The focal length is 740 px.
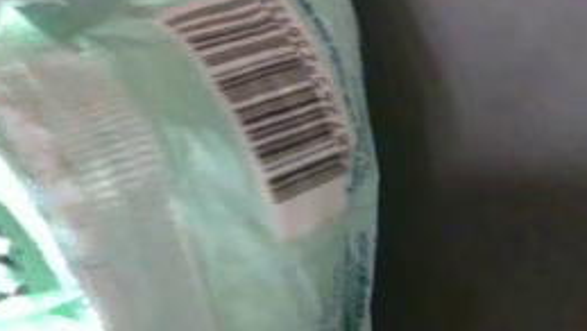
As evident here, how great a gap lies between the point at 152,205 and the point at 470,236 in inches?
2.14

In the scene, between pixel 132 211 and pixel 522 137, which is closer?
pixel 132 211

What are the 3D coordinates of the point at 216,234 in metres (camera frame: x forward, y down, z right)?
(0.070, 0.007, -0.008)

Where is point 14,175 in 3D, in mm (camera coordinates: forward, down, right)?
(64, 1, -25)

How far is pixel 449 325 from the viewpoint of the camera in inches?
4.29

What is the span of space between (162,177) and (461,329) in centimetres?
5.9

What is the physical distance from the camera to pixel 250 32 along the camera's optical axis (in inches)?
3.08

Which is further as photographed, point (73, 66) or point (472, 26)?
point (472, 26)

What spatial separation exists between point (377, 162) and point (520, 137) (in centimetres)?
1.9

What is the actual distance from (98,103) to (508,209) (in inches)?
2.42

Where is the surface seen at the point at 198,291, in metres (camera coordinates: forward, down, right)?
(0.069, 0.012, -0.009)

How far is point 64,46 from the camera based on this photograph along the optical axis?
6.9 centimetres

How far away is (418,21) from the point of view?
100 millimetres

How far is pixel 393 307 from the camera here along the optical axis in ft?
0.36

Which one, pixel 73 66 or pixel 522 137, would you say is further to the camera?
pixel 522 137

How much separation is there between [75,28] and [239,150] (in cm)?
2.0

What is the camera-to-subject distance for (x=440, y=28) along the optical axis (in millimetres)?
100

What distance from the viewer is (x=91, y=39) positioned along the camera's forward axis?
7.1 cm

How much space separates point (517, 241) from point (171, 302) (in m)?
0.06

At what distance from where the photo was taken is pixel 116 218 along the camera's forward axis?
0.07 m

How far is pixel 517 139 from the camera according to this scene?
102 mm
